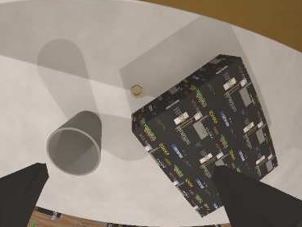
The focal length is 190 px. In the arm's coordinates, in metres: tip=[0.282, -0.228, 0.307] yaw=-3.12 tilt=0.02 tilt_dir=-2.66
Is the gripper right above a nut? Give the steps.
Nut: at (138, 95)
Where the gripper would land: (129, 89)
Error right in the image ~ 0.015 m
Error up in the image ~ -0.008 m
Image right, in the arm's axes = (cos(yaw), sin(yaw)) = (cos(-3.12), sin(-3.12)) = (-1.000, -0.022)
Image up, in the arm's axes = (-sin(yaw), cos(yaw)) = (0.022, -1.000)
Move = error right * image right + error up * image up = 0.015 * (-1.000, -0.022) + (-0.008) * (0.022, -1.000) = (-0.015, 0.008) m
Target = tip + move = (0.282, -0.228) + (-0.015, 0.008) = (0.267, -0.220) m
Length of the move = sqrt((-0.015)**2 + 0.008**2) = 0.017 m
Lined up (within 0.02 m)? 0.017 < 0.02, so yes
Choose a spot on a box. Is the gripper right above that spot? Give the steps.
Box: at (207, 130)
Where the gripper would land: (129, 89)
Error right in the image ~ 0.117 m
Error up in the image ~ -0.048 m
Image right, in the arm's axes = (cos(yaw), sin(yaw)) = (cos(-3.12), sin(-3.12)) = (-1.000, -0.022)
Image up, in the arm's axes = (-sin(yaw), cos(yaw)) = (0.022, -1.000)
Move = error right * image right + error up * image up = 0.117 * (-1.000, -0.022) + (-0.048) * (0.022, -1.000) = (-0.118, 0.045) m
Target = tip + move = (0.282, -0.228) + (-0.118, 0.045) = (0.164, -0.183) m
Length of the move = sqrt((-0.118)**2 + 0.045**2) = 0.126 m
Lined up (within 0.02 m)? 0.126 >= 0.02, so no
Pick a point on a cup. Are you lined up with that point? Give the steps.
Cup: at (76, 144)
Where the gripper would land: (129, 89)
Error right in the image ~ -0.091 m
Error up in the image ~ -0.092 m
Image right, in the arm's axes = (cos(yaw), sin(yaw)) = (cos(-3.12), sin(-3.12)) = (-1.000, -0.022)
Image up, in the arm's axes = (-sin(yaw), cos(yaw)) = (0.022, -1.000)
Move = error right * image right + error up * image up = -0.091 * (-1.000, -0.022) + (-0.092) * (0.022, -1.000) = (0.089, 0.094) m
Target = tip + move = (0.282, -0.228) + (0.089, 0.094) = (0.371, -0.134) m
Length of the move = sqrt(0.089**2 + 0.094**2) = 0.129 m
Lined up (within 0.02 m)? 0.129 >= 0.02, so no
